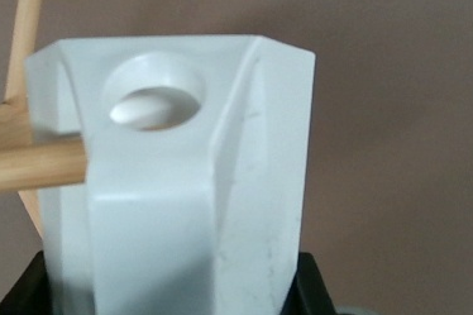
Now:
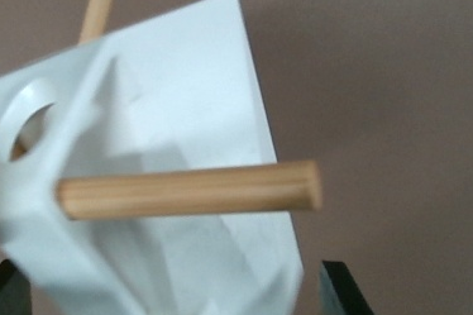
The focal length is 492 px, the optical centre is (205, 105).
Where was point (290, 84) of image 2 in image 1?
hidden
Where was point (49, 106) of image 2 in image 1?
moved
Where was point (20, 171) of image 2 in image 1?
moved
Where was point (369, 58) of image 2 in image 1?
[334, 44]
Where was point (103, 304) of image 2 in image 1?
moved
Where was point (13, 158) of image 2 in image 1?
moved
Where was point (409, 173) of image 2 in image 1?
[375, 159]
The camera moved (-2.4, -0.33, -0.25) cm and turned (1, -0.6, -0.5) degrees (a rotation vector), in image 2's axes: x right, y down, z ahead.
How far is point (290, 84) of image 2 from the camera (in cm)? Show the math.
In image 1: hidden, so can't triangulate
Depth ~ 38.1 cm
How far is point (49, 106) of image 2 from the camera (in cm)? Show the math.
In image 1: it moved, so can't triangulate
Depth ~ 12.3 cm
